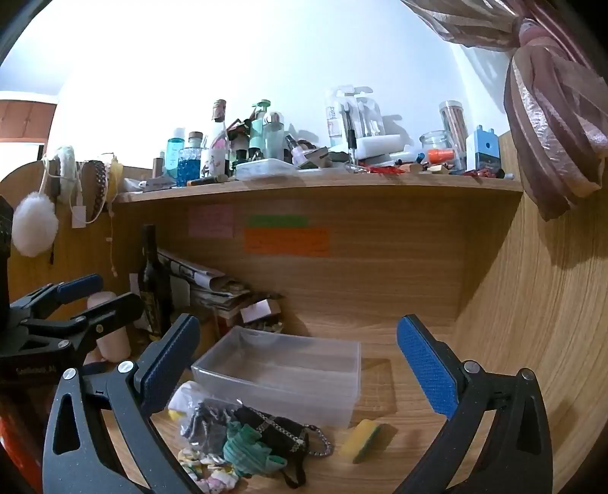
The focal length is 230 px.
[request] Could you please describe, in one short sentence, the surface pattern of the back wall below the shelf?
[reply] It has a wood-grain pattern.
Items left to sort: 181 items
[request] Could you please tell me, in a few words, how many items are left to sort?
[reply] 181 items
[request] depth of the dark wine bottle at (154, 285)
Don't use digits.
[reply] Fifteen inches
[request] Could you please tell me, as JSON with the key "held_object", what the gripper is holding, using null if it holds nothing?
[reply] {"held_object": null}
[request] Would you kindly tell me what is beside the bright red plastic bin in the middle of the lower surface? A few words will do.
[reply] The bin is clear, not red.
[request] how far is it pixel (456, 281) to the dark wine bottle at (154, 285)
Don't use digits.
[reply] Twenty-five inches
